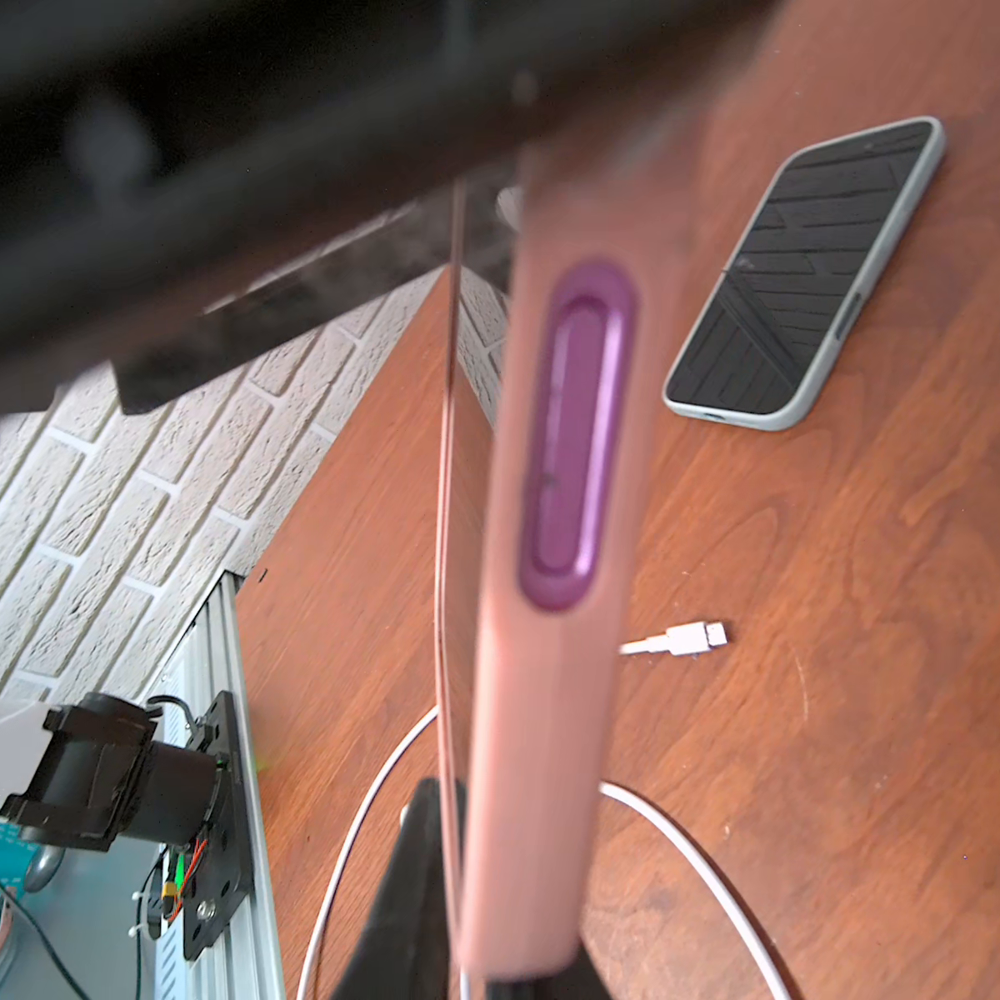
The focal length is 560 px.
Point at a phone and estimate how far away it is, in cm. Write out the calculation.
Position in the image: (764, 342)
Endpoints: (723, 421), (877, 127)
Size in the image = √((877 − 723)² + (421 − 127)²) = 332 px
Physical size ≈ 15.7 cm
Distance = focal length × physical size ÷ size in the image = 560 × 15.7 ÷ 332 = 26.5 cm
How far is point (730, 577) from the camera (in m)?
0.234
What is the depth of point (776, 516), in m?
0.232
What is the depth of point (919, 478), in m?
0.200
